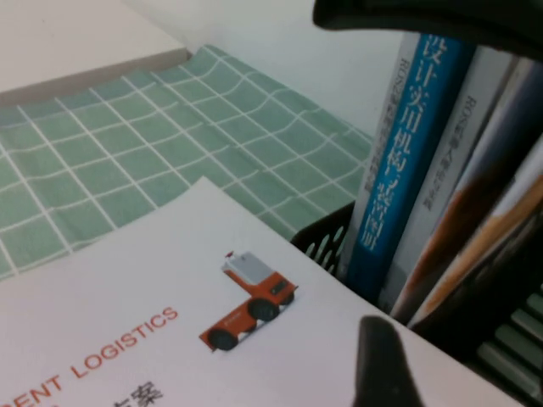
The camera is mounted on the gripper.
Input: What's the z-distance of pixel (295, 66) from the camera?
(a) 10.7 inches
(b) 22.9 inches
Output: (b) 22.9 inches
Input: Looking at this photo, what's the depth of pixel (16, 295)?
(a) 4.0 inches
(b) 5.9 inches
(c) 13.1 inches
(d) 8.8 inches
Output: (c) 13.1 inches
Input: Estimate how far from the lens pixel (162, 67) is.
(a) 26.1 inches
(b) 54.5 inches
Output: (a) 26.1 inches
